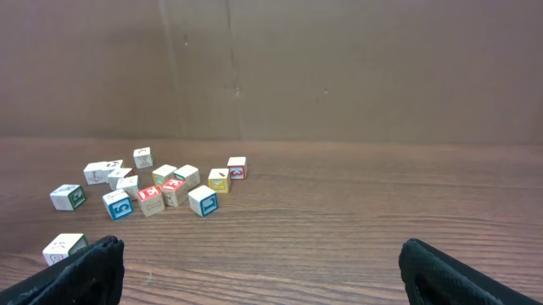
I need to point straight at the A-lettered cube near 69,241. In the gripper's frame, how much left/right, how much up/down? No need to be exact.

left: 24 centimetres / down: 16 centimetres

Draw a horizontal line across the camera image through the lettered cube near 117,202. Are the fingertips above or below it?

below

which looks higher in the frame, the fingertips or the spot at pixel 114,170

the spot at pixel 114,170

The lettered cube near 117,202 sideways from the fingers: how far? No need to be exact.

left: 22 centimetres

